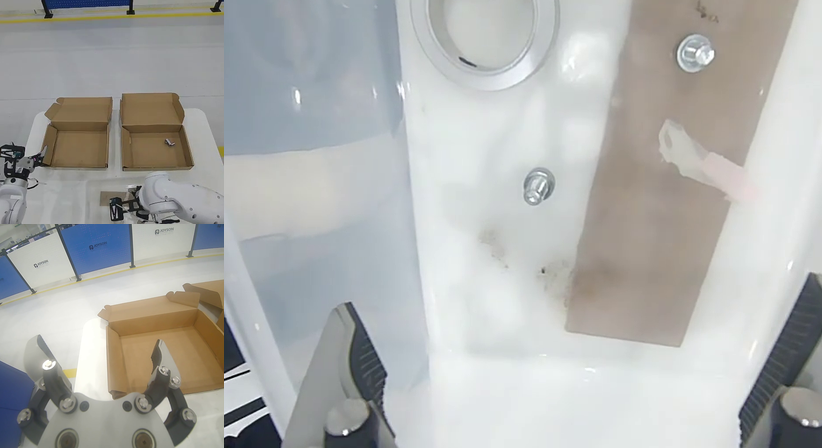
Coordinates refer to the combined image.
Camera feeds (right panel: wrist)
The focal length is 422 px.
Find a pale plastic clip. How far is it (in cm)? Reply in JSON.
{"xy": [706, 162], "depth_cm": 17.5}
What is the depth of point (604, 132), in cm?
17.0
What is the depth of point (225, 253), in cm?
9.3
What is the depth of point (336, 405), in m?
0.09
